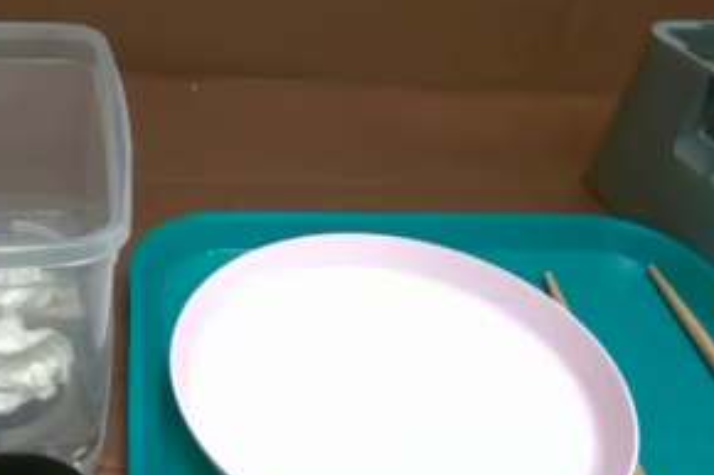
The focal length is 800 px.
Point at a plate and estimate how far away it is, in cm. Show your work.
Pixel: (405, 399)
Edges: (170, 347), (634, 463)
Span in pixels = sqrt((634 - 170)^2 + (463 - 347)^2) = 478 px
Actual span ≈ 18.2 cm
Distance from the camera = focal length * actual span / span in pixels = 800 * 18.2 / 478 = 30.5 cm
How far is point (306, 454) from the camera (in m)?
0.30
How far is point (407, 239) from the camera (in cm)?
39.4
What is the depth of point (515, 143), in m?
0.56
